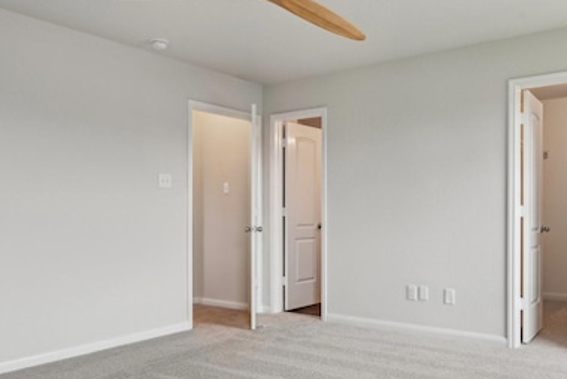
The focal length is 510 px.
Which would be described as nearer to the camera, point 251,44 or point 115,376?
point 115,376

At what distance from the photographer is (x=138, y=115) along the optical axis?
4536mm

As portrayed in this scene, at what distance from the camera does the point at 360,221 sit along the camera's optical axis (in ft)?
15.8

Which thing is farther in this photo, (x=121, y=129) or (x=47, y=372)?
(x=121, y=129)

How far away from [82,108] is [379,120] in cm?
246

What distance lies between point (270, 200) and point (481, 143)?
7.83 feet

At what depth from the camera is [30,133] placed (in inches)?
154

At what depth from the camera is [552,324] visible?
448cm

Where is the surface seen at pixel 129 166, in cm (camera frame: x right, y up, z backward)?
(-124, 18, -445)

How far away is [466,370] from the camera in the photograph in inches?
129

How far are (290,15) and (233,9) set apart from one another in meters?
0.39

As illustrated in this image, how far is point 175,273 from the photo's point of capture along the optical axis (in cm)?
474

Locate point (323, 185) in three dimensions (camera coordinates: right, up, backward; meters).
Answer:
(0.41, 0.03, -5.12)

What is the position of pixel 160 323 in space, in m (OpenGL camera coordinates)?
(-1.04, -1.16, -4.62)

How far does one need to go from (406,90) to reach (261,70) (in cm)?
144

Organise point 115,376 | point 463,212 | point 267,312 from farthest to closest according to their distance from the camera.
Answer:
point 267,312, point 463,212, point 115,376

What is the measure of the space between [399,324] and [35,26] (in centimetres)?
367

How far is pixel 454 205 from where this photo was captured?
13.7 ft

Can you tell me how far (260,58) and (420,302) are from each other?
259cm

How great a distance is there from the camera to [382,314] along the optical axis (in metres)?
4.62

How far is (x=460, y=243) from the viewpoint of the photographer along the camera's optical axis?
414cm

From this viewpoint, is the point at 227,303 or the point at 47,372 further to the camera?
the point at 227,303

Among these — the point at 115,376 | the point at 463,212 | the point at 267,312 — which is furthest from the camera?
the point at 267,312
